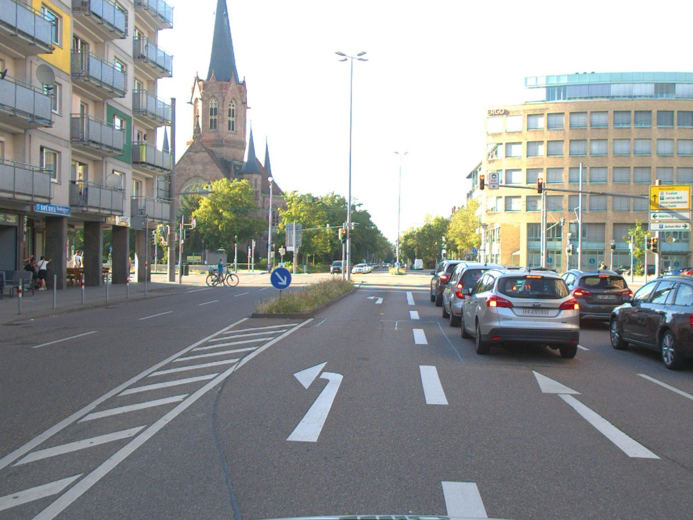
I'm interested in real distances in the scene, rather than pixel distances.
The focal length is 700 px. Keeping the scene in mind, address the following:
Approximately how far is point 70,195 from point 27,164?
3.75 metres

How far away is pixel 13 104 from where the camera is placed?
2531 centimetres

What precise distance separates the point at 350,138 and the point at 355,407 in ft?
129

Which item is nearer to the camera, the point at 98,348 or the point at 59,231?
the point at 98,348

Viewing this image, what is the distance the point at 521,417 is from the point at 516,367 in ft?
12.4

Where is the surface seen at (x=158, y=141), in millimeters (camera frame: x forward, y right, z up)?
(42973, -11523, 6877)

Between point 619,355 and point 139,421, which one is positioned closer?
point 139,421

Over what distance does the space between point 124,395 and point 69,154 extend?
84.7ft

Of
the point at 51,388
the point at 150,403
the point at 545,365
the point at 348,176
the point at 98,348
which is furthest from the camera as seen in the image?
the point at 348,176

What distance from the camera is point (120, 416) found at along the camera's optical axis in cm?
705

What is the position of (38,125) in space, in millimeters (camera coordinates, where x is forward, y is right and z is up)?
(26992, -11811, 4900)

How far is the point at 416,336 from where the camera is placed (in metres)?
15.2

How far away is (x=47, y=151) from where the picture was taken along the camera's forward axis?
2971 centimetres

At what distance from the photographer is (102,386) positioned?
8.82m

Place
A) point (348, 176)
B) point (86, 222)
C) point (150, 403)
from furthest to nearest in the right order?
point (348, 176), point (86, 222), point (150, 403)

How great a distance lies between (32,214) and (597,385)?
2644 cm

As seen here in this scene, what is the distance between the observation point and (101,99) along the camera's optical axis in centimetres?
3469

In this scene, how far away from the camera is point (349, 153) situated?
150 feet

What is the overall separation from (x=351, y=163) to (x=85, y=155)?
59.1 feet

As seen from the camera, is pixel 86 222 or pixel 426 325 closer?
pixel 426 325

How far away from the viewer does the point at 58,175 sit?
30.6 metres

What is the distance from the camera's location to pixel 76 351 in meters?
12.4

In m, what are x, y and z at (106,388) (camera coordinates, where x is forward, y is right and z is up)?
(8.64, -2.94, -1.50)
